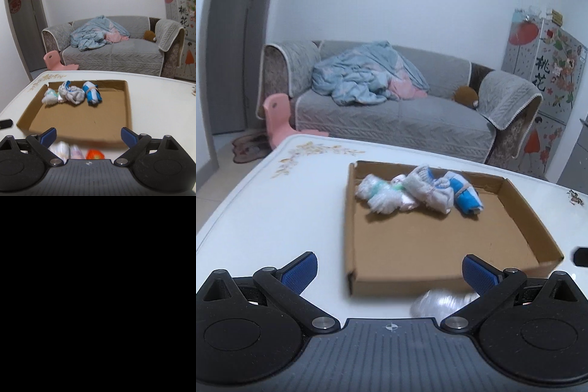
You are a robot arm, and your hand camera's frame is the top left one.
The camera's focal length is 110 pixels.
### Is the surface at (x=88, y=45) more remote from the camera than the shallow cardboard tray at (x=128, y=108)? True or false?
True

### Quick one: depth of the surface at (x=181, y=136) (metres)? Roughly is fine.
I'd estimate 0.24 m.

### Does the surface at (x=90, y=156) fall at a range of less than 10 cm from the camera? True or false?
False

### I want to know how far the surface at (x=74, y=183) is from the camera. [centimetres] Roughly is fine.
Close to 4 cm.

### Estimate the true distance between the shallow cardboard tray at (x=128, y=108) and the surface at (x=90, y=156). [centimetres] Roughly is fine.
My estimate is 15 cm.

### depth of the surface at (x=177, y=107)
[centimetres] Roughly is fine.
I'd say 32 cm.

